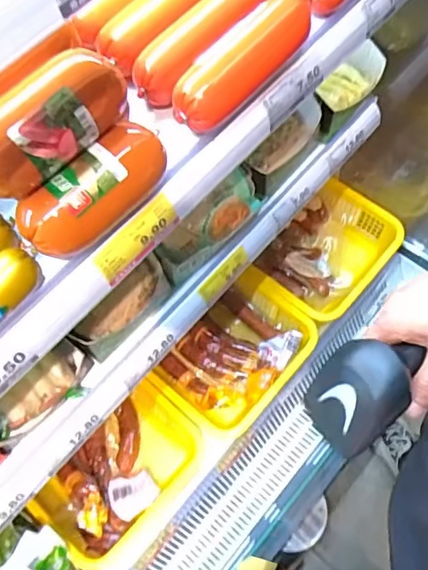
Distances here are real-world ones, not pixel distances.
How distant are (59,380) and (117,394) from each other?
98 mm

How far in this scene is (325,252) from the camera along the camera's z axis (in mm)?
1132

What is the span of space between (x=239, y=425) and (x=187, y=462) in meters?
0.110

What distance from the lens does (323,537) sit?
1265mm

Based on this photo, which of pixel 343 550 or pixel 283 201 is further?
pixel 343 550

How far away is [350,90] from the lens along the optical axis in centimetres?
80.0

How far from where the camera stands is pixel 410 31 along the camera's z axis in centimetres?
80.9

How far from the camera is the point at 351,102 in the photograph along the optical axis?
0.796m

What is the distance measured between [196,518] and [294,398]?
0.959ft

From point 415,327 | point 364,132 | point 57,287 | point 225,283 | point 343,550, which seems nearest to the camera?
point 415,327

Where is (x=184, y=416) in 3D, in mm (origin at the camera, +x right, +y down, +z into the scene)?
(-50, 225, 921)

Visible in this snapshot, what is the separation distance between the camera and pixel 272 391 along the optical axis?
0.941m

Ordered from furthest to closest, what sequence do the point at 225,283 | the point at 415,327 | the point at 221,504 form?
the point at 221,504 → the point at 225,283 → the point at 415,327

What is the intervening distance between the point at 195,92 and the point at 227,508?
0.818m

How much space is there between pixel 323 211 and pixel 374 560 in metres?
0.801

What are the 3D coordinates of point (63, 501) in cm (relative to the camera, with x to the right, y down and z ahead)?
(-27.6, 39.7, 98.9)

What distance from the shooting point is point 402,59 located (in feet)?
2.772

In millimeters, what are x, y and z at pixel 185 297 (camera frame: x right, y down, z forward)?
(-38, 16, 725)

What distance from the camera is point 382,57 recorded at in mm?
777

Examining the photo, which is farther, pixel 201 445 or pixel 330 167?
pixel 201 445

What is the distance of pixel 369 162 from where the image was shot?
1188 mm

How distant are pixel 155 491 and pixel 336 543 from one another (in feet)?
1.888

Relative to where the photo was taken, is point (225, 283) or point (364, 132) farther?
point (364, 132)
